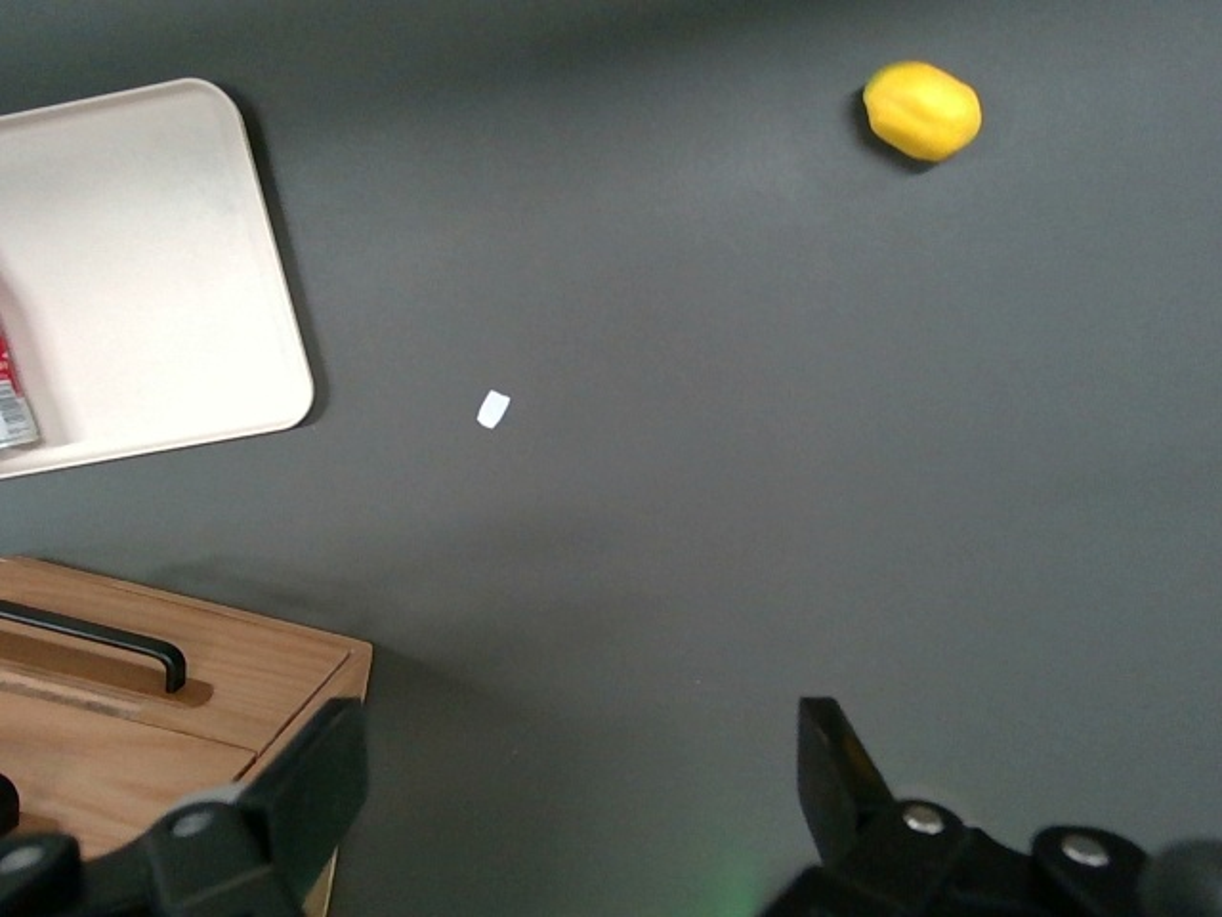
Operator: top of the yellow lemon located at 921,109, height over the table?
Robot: Approx. 5.5 cm.
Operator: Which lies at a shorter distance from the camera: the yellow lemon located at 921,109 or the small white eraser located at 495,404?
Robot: The yellow lemon.
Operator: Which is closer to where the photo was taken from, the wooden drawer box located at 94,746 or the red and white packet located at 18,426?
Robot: The wooden drawer box.
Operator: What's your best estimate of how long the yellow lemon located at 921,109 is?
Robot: Approx. 7.9 cm.
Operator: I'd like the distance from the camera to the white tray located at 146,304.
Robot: Approx. 58.1 cm.
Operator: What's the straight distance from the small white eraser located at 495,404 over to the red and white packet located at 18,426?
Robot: Approx. 40.3 cm.
